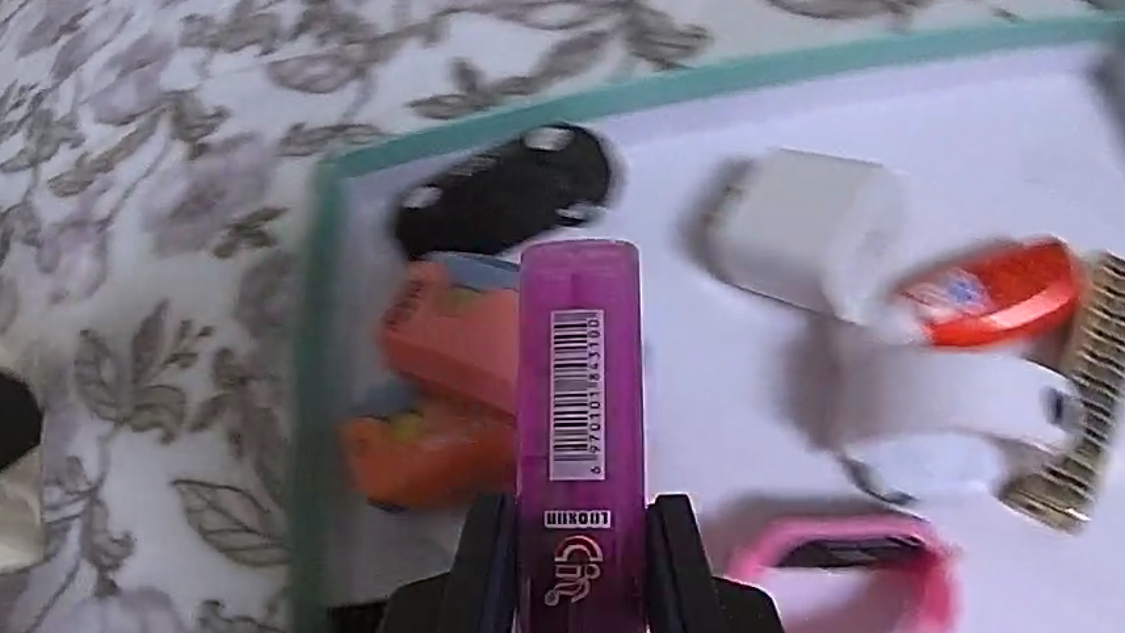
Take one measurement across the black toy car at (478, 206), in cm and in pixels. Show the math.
True span ≈ 7.4 cm
Edge pixels: (392, 238), (614, 156)
Span in pixels = √((614 − 392)² + (238 − 156)²) = 237 px
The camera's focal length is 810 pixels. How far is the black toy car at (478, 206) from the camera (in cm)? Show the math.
Distance from the camera = focal length × true span / span in pixels = 810 × 7.4 / 237 = 25.3 cm
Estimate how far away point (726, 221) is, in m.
0.226
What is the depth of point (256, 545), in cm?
25.2
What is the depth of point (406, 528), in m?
0.238
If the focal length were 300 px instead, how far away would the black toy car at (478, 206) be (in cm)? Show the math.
Distance from the camera = focal length × true span / span in pixels = 300 × 7.4 / 237 = 9.4 cm
